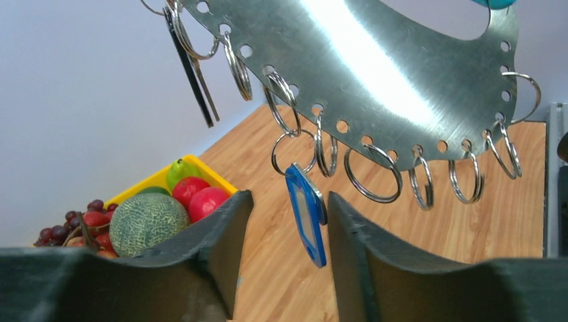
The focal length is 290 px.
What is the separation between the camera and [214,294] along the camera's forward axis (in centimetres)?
8.3

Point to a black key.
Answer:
(191, 68)

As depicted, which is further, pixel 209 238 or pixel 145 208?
pixel 145 208

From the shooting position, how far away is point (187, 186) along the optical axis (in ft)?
1.78

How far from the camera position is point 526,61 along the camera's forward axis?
557mm

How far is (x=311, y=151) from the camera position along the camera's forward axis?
2.160 feet

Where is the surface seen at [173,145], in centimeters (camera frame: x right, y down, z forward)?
(-29.4, -4.5, 73.4)

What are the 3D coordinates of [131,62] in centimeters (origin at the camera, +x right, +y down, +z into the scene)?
(-34.3, -22.1, 62.3)

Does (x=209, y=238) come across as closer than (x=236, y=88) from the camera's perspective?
Yes

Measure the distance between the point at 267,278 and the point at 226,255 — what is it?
1.170ft

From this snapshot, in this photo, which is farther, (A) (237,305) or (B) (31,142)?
(B) (31,142)

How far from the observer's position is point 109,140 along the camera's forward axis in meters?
0.61

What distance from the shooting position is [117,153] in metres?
0.63

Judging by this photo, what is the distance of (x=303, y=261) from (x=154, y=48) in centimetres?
57.2

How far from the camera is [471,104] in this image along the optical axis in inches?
4.04

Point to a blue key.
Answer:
(307, 215)

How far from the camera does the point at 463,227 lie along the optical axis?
41.0cm

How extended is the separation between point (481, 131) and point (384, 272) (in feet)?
0.23

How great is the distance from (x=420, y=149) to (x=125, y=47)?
2.255 ft
